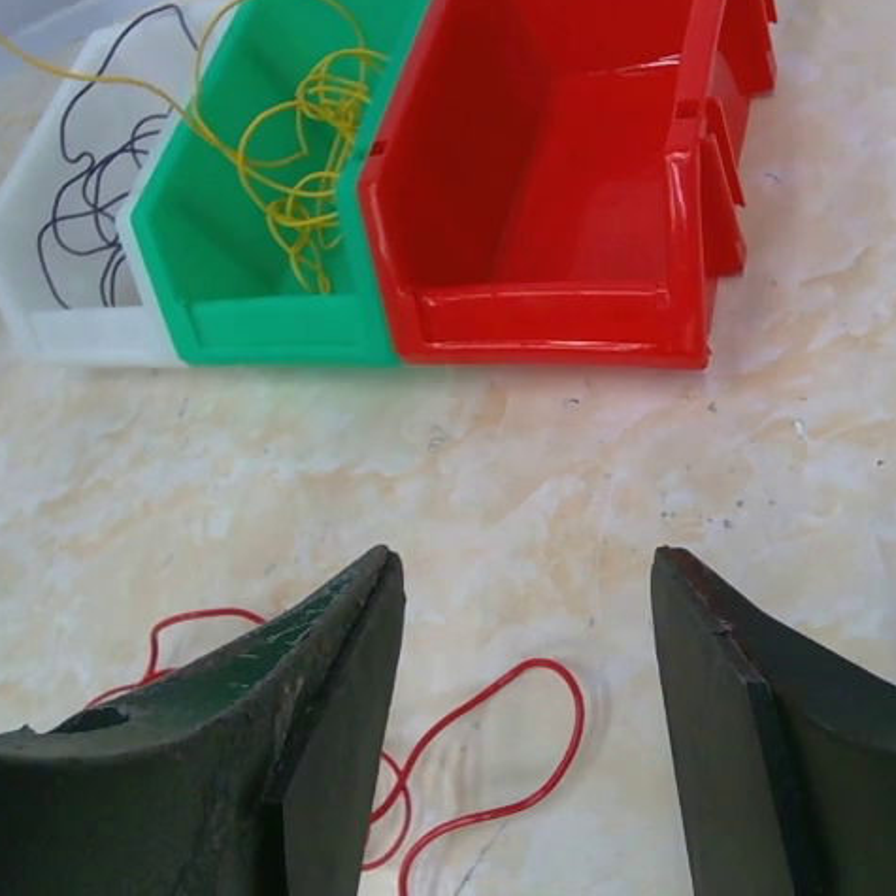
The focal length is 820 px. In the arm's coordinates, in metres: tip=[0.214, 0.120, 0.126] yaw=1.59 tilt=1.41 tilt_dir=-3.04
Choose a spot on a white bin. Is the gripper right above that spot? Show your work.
White bin: pixel (87, 315)
Going straight down, the gripper lands at: (698, 698)
Gap right in the picture ≈ -0.267 m
Gap up in the picture ≈ 0.192 m
Picture right, in the arm's axes = (cos(yaw), sin(yaw)) = (cos(1.59), sin(1.59)) = (-0.019, 1.000)
Picture up, in the arm's axes = (-sin(yaw), cos(yaw)) = (-1.000, -0.019)
Move = gap right × picture right + gap up × picture up = -0.267 × (-0.019, 1.000) + 0.192 × (-1.000, -0.019) = (-0.187, -0.271) m
Goal = tip + move = (0.214, 0.120) + (-0.187, -0.271) = (0.027, -0.151) m
Distance to move = √((-0.187)² + (-0.271)²) = 0.329 m
Lined up (within 0.02 m)? 0.329 ≥ 0.02, so no
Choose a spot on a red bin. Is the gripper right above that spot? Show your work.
Red bin: pixel (547, 187)
Going straight down, the gripper lands at: (698, 698)
Gap right in the picture ≈ -0.045 m
Gap up in the picture ≈ 0.222 m
Picture right, in the arm's axes = (cos(yaw), sin(yaw)) = (cos(1.59), sin(1.59)) = (-0.019, 1.000)
Picture up, in the arm's axes = (-sin(yaw), cos(yaw)) = (-1.000, -0.019)
Move = gap right × picture right + gap up × picture up = -0.045 × (-0.019, 1.000) + 0.222 × (-1.000, -0.019) = (-0.221, -0.049) m
Goal = tip + move = (0.214, 0.120) + (-0.221, -0.049) = (-0.007, 0.071) m
Distance to move = √((-0.221)² + (-0.049)²) = 0.226 m
Lined up (within 0.02 m)? 0.226 ≥ 0.02, so no
